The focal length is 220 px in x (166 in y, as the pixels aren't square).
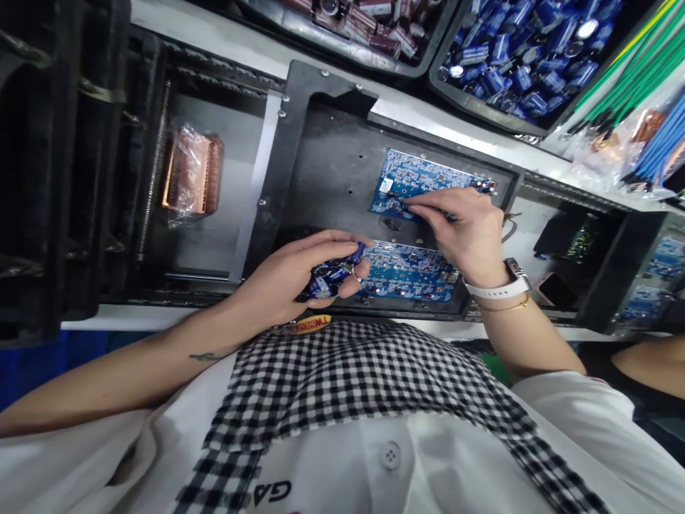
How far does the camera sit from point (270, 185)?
0.19 meters

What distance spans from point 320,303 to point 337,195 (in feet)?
0.51

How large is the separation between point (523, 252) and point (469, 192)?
38.1 cm

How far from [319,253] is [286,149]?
0.12m

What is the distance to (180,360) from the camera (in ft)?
0.58

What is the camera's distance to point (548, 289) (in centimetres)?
51.9

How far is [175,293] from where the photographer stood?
0.28 metres

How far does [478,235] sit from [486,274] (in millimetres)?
58

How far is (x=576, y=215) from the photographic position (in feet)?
1.38

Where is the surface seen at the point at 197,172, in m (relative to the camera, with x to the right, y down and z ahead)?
(-0.177, -0.138, 0.287)

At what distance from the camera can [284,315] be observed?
0.19 metres

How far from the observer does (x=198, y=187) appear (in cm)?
29.2

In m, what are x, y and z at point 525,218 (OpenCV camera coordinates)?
(0.394, -0.109, 0.453)

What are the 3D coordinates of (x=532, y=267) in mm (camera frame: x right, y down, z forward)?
(442, 31, 490)

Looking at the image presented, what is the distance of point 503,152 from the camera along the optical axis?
273 mm

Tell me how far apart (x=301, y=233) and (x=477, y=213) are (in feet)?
0.58

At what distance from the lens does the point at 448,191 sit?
8.70 inches

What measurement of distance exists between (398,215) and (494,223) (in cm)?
10.3
